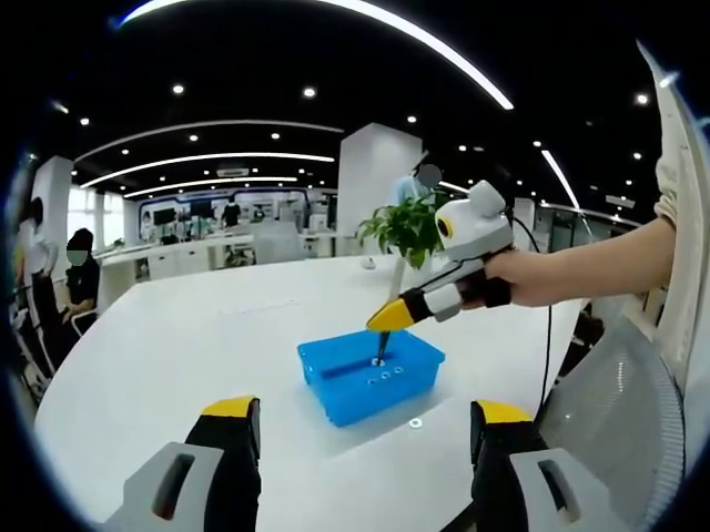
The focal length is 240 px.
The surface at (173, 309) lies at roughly 0.49 metres from the camera.
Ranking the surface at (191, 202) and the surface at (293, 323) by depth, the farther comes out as the surface at (191, 202).
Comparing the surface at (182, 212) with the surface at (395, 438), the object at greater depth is the surface at (182, 212).
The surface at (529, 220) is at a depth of 4.28 metres.
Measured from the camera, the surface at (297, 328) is 0.47 metres away.
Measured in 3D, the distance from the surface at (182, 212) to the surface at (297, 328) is 5.64 metres.
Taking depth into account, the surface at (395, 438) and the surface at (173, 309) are 0.65 metres apart.
